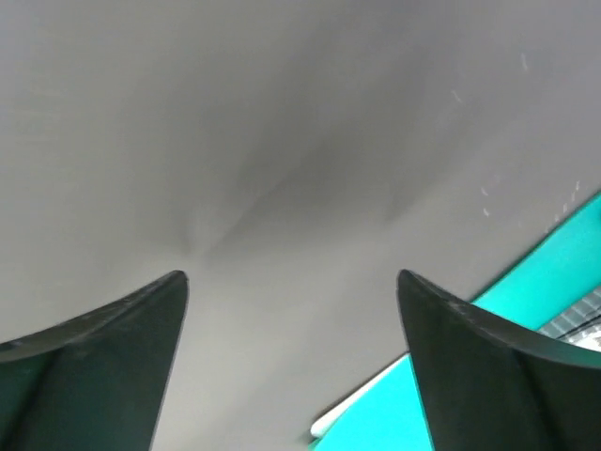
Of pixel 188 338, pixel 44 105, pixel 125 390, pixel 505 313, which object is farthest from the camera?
pixel 505 313

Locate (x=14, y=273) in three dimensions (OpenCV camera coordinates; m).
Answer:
(-0.119, 0.019, 0.151)

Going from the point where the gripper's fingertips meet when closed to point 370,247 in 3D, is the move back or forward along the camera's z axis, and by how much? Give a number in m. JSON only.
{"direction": "forward", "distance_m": 0.029}

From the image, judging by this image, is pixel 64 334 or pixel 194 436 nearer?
pixel 64 334

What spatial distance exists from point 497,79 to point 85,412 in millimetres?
173

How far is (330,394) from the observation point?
9.24 inches

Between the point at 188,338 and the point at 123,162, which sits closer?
the point at 123,162

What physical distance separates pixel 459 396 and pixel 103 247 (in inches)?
5.54

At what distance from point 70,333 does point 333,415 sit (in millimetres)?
204

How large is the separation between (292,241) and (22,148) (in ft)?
0.354

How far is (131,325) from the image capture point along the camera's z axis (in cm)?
10.0

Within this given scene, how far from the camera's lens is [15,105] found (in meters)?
0.120

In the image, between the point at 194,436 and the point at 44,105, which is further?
the point at 194,436

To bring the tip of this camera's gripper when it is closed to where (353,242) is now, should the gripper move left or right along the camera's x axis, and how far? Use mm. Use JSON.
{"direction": "right", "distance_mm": 29}

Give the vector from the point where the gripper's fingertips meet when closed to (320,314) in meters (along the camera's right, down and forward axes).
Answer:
(0.014, 0.025, 0.047)

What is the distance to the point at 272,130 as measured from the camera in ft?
0.459

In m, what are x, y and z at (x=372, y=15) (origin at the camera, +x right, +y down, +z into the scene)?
(0.025, -0.073, 0.125)

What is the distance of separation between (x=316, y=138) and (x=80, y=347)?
105mm

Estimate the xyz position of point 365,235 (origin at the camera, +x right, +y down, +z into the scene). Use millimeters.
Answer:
(31, 3, 174)

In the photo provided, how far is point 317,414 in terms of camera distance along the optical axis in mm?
244

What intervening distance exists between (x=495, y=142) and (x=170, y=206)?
0.141 metres

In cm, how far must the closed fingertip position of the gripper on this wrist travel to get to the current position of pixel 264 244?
2.5

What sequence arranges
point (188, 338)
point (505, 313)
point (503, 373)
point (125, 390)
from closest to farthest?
point (503, 373), point (125, 390), point (188, 338), point (505, 313)

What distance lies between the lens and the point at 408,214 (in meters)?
0.172

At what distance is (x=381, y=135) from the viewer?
0.149m

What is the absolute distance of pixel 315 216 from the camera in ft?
0.536

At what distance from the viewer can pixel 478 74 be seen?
0.143 meters
